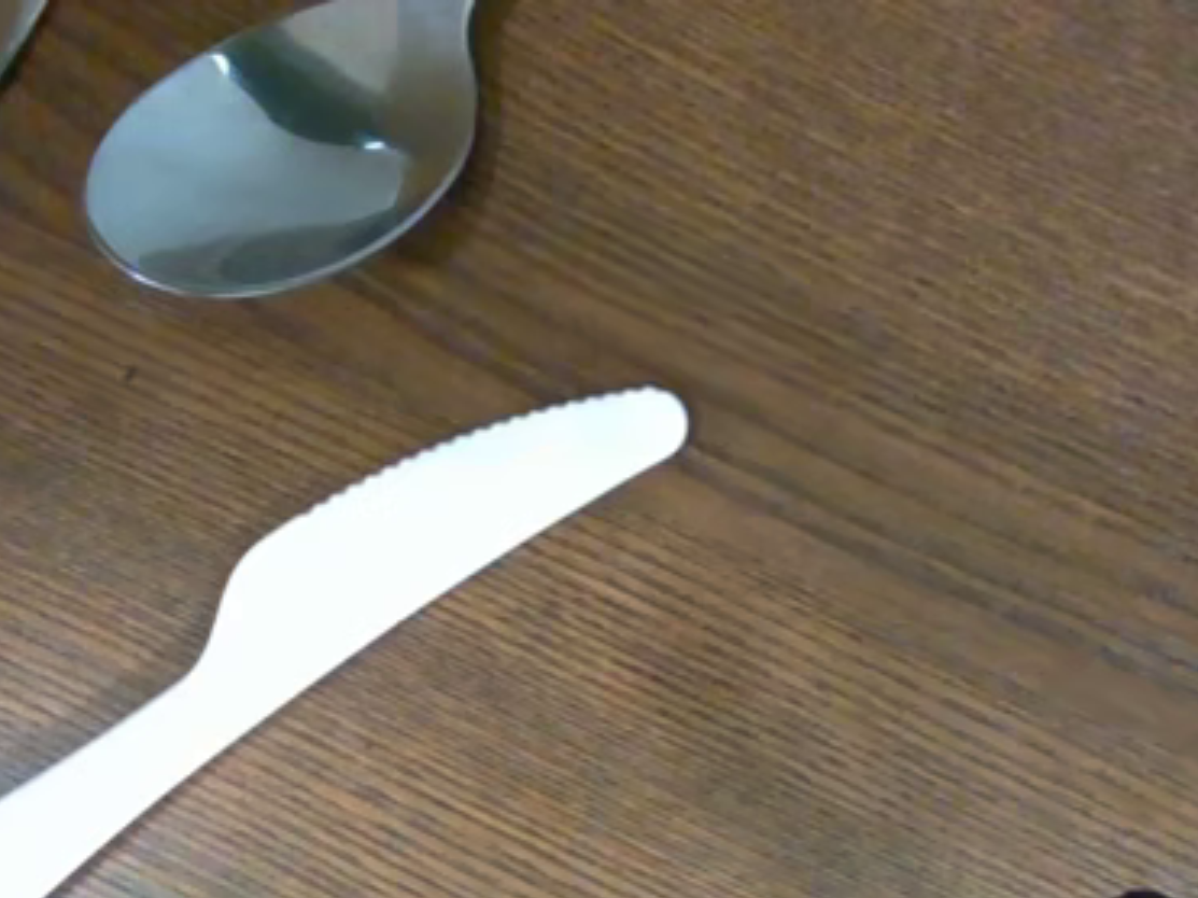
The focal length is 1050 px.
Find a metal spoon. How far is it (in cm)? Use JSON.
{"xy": [285, 156], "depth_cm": 16.1}
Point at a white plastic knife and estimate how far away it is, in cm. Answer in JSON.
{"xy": [392, 544], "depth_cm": 16.0}
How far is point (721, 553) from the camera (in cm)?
16.1
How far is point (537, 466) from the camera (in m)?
0.16
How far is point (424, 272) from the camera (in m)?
0.16
